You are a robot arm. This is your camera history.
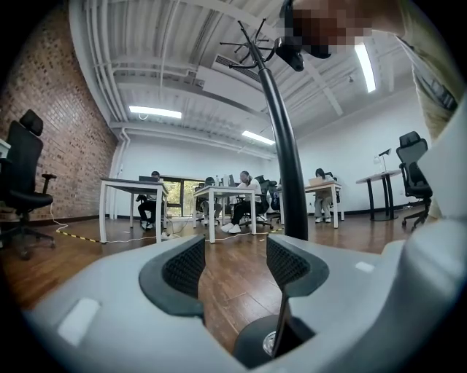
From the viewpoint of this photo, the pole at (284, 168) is 0.2 m away.
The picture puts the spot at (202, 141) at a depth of 3.2 m.
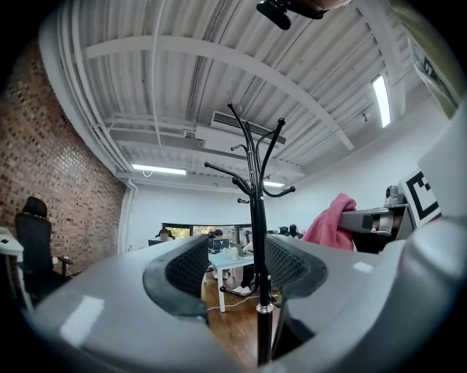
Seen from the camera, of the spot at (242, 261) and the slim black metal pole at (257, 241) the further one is the spot at (242, 261).
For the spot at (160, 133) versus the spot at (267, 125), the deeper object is the spot at (267, 125).
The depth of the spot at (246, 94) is 1.4 m.
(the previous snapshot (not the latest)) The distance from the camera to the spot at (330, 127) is 2.4 m.
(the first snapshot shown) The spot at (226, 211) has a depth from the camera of 3.9 m.
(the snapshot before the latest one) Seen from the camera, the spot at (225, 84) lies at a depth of 1.6 m.
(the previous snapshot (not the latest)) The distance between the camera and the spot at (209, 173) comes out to 3.9 m.
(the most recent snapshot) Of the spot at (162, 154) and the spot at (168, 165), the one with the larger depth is the spot at (168, 165).
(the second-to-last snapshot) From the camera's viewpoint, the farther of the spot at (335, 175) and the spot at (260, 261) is the spot at (335, 175).
